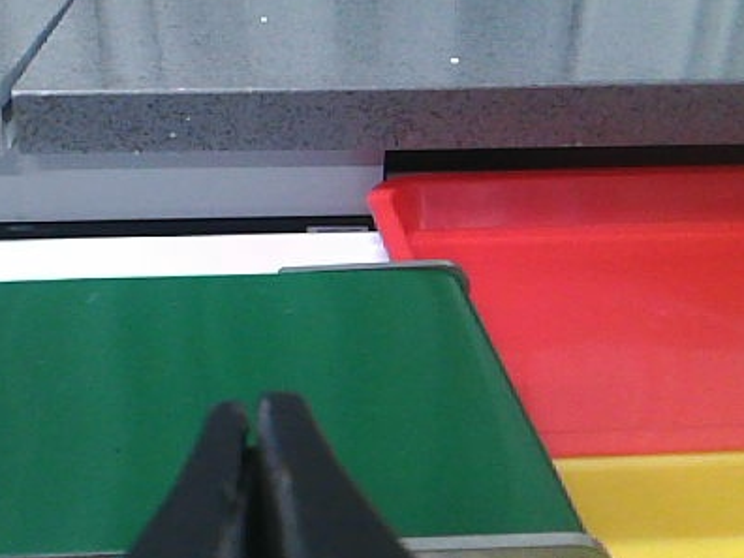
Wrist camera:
Straight-line distance from the fingertips of the gripper to the red tray at (667, 307): at most 900 mm? Write 1 for yes and 0 for no.
=> 1
Is the yellow tray at (729, 545) placed to the left of the hand? Write 1 for yes and 0 for no.
=> 0
Starting from the red tray at (667, 307), which way in the image do you go to reach the yellow tray at (729, 545): up or down?
=> down
gripper goes 330 mm forward, fingertips past the yellow tray at (729, 545)? Write 1 for yes and 0 for no.
=> 1
